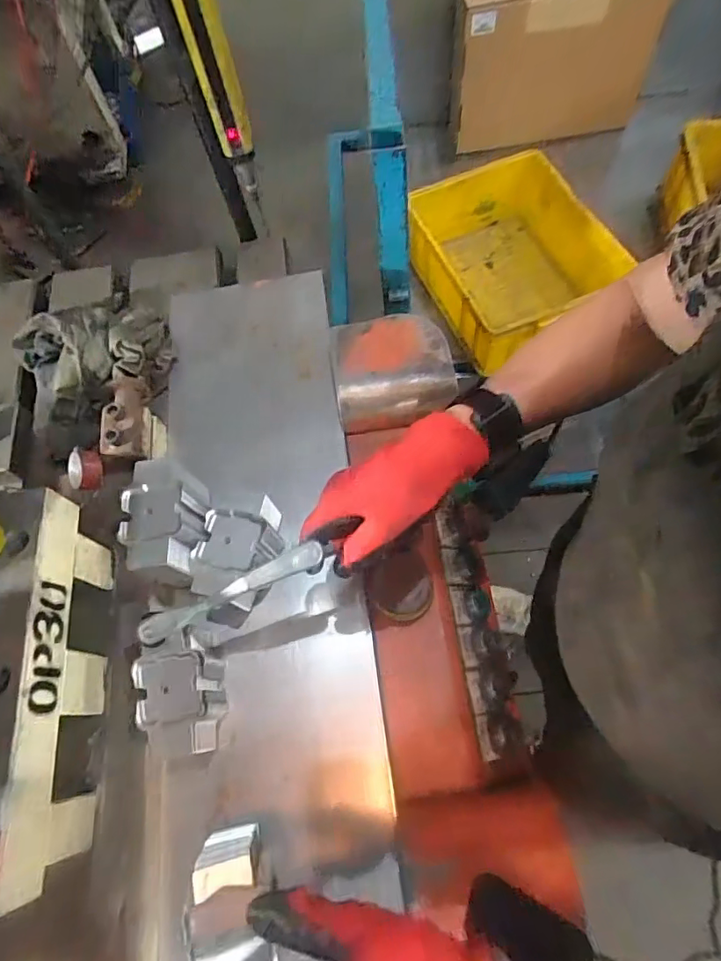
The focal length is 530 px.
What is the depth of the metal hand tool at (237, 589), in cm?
40.8
